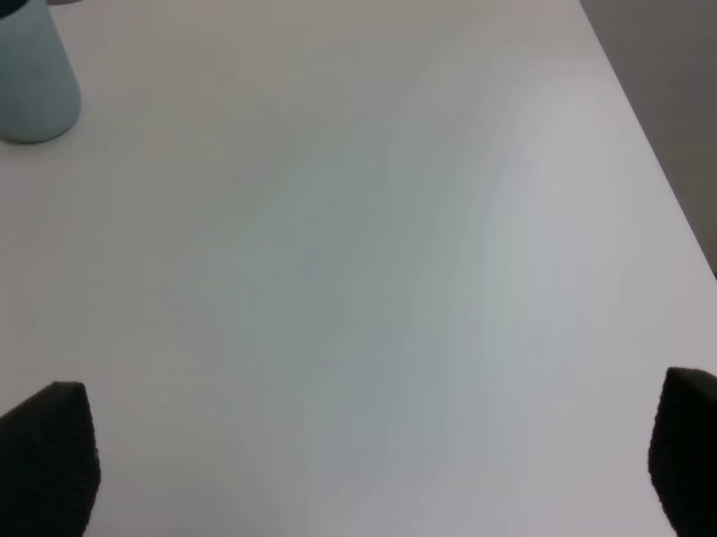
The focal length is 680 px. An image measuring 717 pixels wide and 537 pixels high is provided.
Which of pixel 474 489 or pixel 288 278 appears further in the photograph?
pixel 288 278

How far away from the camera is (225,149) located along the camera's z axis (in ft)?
1.647

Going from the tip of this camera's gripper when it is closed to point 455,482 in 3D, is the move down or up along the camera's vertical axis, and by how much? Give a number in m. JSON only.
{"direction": "down", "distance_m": 0.082}

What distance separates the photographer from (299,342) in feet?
1.323

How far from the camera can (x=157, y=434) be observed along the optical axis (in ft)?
1.189

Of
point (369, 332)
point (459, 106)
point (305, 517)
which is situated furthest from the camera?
point (459, 106)

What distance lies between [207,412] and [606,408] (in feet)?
0.734

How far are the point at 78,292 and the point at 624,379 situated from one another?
0.329 m

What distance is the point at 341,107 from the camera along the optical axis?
1.774ft

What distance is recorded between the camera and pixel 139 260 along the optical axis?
0.433 metres

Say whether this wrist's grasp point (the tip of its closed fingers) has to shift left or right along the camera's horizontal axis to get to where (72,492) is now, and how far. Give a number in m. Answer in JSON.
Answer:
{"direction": "left", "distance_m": 0.048}

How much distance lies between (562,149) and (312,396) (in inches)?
11.25

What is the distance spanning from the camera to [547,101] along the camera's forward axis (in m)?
0.565

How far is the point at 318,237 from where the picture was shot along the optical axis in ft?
1.493

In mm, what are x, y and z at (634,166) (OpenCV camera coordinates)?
(208, -78, 522)

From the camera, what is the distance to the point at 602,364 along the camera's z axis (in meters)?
0.410

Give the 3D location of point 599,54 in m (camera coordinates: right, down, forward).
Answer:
(0.212, -0.191, 0.612)

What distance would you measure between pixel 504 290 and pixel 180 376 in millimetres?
206

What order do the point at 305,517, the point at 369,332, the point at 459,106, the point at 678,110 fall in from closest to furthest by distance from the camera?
the point at 305,517 < the point at 369,332 < the point at 459,106 < the point at 678,110

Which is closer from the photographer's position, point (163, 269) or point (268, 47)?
point (163, 269)

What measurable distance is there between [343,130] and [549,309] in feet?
0.685

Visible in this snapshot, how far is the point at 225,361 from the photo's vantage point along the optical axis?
39.2 cm

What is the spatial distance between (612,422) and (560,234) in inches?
5.53

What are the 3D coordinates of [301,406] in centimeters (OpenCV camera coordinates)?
(-3.3, 7.6, 37.8)

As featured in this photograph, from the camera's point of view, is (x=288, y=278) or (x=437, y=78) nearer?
(x=288, y=278)

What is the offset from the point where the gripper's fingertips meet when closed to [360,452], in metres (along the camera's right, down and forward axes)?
(-0.003, 0.068, 0.244)

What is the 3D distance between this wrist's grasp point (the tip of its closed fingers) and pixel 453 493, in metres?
0.253
